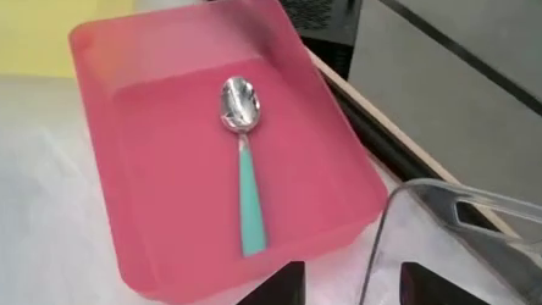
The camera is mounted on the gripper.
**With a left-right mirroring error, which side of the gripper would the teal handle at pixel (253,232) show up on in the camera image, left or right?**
right

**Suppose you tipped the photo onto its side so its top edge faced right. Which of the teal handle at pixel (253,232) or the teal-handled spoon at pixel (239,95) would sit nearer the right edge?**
the teal-handled spoon

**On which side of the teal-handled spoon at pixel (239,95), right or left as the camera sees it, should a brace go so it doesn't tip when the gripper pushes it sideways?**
left

